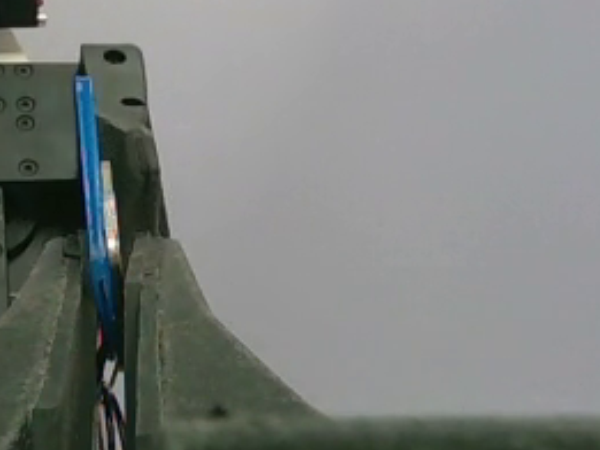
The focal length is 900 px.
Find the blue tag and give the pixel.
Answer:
(88,189)

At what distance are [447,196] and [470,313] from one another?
0.115 meters

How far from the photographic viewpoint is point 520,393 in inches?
36.50

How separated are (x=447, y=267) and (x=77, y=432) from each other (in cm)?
81.6

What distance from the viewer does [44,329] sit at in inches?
3.91

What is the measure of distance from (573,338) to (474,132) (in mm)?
226

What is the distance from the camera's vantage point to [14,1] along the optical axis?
1.051 feet

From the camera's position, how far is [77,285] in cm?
11.7

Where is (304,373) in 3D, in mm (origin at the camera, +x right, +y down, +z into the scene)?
(2, 137, 864)

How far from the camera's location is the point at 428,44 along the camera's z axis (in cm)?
87.8

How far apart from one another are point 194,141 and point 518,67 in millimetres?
328

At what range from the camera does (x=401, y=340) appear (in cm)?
88.9

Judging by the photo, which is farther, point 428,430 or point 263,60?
point 263,60

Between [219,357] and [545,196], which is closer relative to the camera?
[219,357]

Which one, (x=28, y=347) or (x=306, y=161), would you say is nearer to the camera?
(x=28, y=347)

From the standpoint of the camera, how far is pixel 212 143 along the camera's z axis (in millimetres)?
825

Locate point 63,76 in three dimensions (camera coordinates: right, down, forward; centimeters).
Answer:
(-8.1, -5.0, 29.8)

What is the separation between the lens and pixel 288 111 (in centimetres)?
84.3
